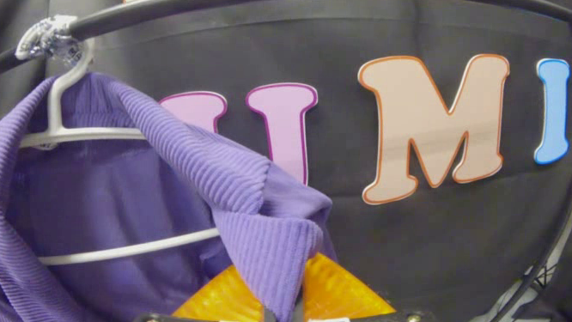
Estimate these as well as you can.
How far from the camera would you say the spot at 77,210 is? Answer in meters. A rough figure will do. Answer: 0.14m.
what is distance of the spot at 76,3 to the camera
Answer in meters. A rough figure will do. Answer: 0.39m.
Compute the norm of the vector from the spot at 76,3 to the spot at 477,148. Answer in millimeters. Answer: 973mm.
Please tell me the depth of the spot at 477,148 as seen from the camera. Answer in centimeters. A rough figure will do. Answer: 47cm.
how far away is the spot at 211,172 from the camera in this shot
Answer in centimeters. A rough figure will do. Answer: 11cm.
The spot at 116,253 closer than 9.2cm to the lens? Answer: No.
